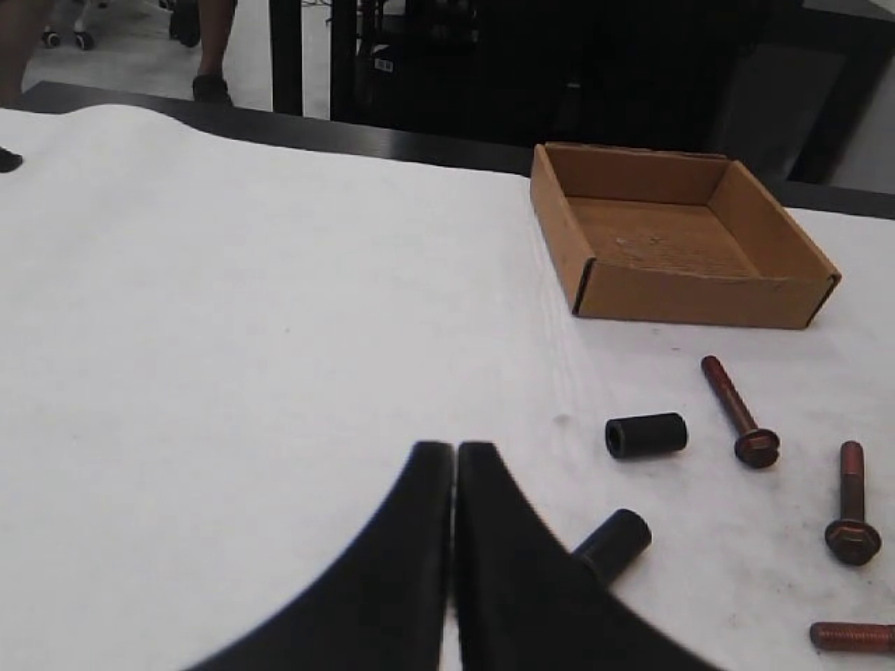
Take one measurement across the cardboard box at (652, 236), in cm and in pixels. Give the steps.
Physical span ≈ 16.7 cm
Endpoints: (542, 228), (816, 248)
Span in the image = sqrt((816 - 542)^2 + (248 - 228)^2) = 275 px
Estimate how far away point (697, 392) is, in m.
0.364
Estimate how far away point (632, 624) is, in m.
0.067
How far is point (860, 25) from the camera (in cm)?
134.3
